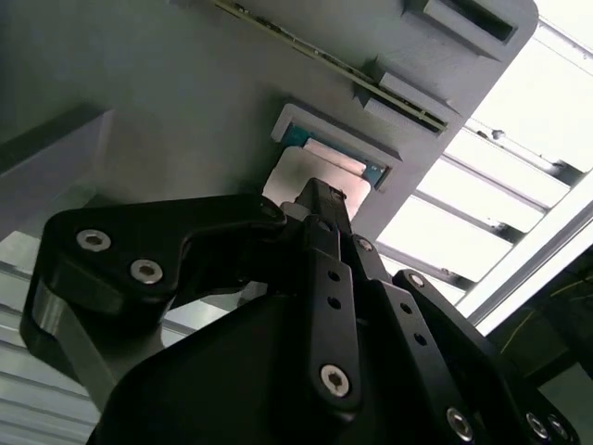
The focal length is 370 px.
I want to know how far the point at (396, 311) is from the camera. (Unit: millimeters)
90 mm.

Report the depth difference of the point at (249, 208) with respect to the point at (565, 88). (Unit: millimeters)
-48 mm.

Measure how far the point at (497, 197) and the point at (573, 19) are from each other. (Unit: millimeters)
81 mm.

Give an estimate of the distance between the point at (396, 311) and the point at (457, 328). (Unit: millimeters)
23 mm.

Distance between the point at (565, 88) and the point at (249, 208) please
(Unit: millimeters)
151 mm.

